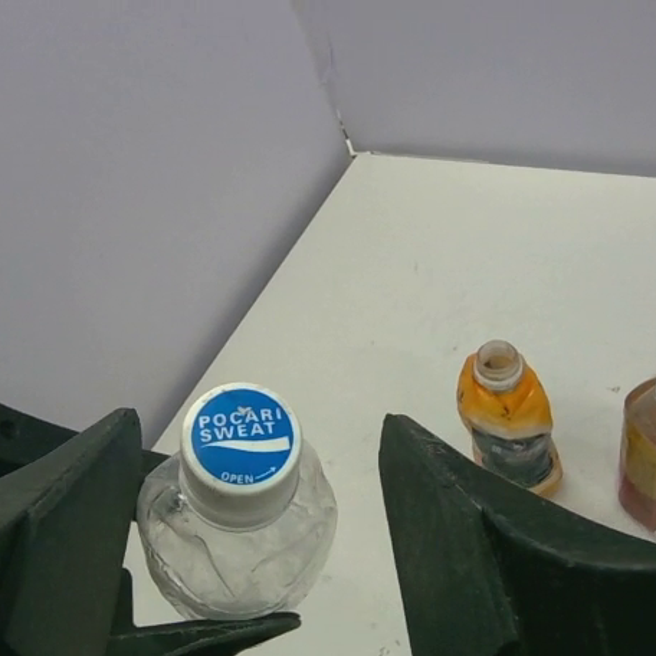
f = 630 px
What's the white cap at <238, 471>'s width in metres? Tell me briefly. The white cap at <238, 471> measures 0.027 meters across.
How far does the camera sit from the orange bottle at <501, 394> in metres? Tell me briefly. The distance between the lens and the orange bottle at <501, 394> is 0.415 meters.
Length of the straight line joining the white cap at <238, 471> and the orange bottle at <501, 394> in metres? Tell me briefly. distance from the white cap at <238, 471> to the orange bottle at <501, 394> is roughly 0.316 meters
